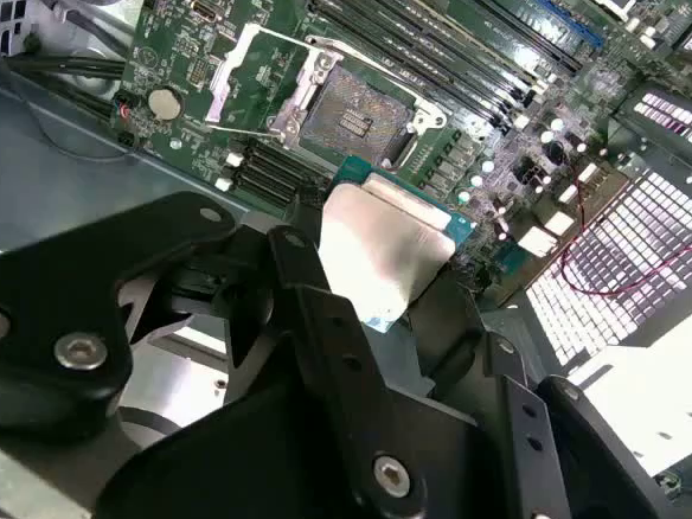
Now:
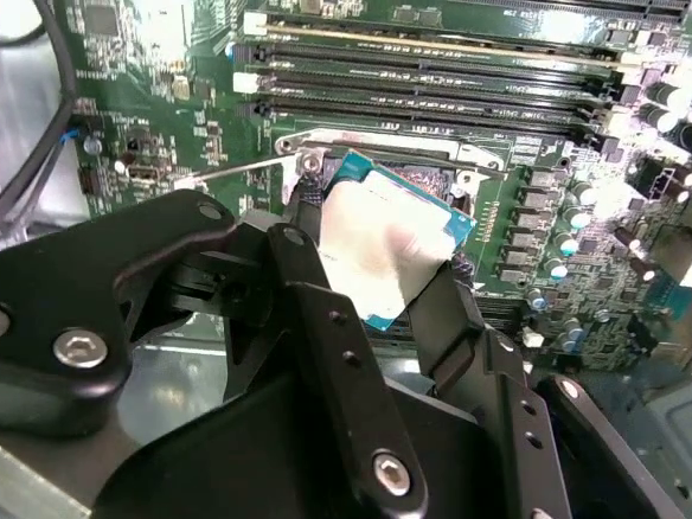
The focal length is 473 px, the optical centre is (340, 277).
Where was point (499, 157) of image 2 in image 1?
[445, 116]
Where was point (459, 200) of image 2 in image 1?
[409, 135]
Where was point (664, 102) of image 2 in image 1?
[549, 124]
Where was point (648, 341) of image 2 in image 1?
[486, 283]
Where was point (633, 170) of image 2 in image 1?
[518, 163]
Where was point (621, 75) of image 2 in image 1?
[533, 93]
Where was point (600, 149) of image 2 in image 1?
[504, 136]
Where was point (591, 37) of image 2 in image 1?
[525, 63]
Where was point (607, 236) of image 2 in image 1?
[488, 201]
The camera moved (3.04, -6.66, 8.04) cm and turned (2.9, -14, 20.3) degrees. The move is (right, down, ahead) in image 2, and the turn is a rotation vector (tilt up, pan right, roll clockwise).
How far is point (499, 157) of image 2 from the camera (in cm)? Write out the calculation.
In image 1: (445, 116)
Lens distortion: small
Without the rotation = (445, 116) rotated by (-2.9, 14, -20.3) degrees = (506, 83)
Disparity in y = 83 - 157 = -74 px
Pixels from centre = 83 - 277 = -194 px
Depth = (focal length · move down - pixels from centre · move ahead) / disparity = (473 · (-6.66) - (-194) · 8.04) / (-74) = (-3150.18 - (-1559.76)) / (-74) = -1590.42 / (-74) = 21.5 cm
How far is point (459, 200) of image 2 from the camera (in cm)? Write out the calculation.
In image 1: (409, 135)
Lens distortion: small
Without the rotation = (409, 135) rotated by (-2.9, 14, -20.3) degrees = (476, 117)
Disparity in y = 117 - 200 = -83 px
Pixels from centre = 117 - 277 = -160 px
Depth = (focal length · move down - pixels from centre · move ahead) / disparity = (473 · (-6.66) - (-160) · 8.04) / (-83) = (-3150.18 - (-1286.4)) / (-83) = -1863.78 / (-83) = 22.5 cm
